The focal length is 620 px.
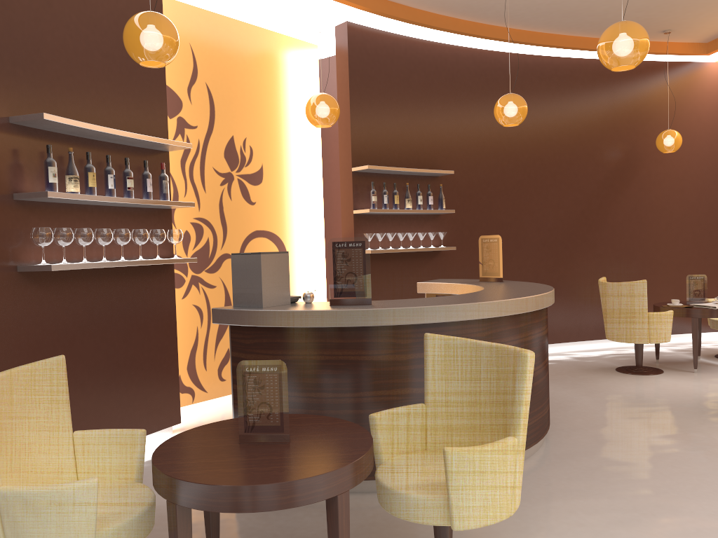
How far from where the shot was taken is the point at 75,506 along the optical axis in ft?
7.03

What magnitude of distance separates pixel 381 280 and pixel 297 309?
325cm

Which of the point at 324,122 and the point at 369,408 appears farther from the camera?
the point at 324,122

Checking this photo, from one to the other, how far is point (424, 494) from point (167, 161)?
341 centimetres

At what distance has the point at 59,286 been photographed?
3940 mm

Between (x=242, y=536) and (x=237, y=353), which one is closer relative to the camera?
(x=242, y=536)

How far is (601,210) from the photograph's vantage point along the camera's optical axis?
822cm

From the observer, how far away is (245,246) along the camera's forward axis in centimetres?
641

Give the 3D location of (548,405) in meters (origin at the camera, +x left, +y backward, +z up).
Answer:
(-1.37, -4.50, -0.99)

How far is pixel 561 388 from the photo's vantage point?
6077mm

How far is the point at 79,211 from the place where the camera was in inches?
162

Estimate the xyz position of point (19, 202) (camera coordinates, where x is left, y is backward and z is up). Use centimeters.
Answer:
(200, -367, 40)

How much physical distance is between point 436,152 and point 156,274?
3786 millimetres

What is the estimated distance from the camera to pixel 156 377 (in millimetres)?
4715

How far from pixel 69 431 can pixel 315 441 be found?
1.13 metres

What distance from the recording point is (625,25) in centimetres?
371

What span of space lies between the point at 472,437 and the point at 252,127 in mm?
4507

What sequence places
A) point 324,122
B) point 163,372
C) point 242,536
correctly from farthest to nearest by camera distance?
point 324,122, point 163,372, point 242,536

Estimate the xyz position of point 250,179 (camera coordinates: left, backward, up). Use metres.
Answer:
(1.13, -6.46, 0.93)

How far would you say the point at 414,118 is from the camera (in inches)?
279

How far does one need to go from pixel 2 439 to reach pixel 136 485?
0.56 m

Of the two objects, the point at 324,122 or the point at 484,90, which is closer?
the point at 324,122

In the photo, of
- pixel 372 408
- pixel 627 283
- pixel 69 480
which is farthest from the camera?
pixel 627 283
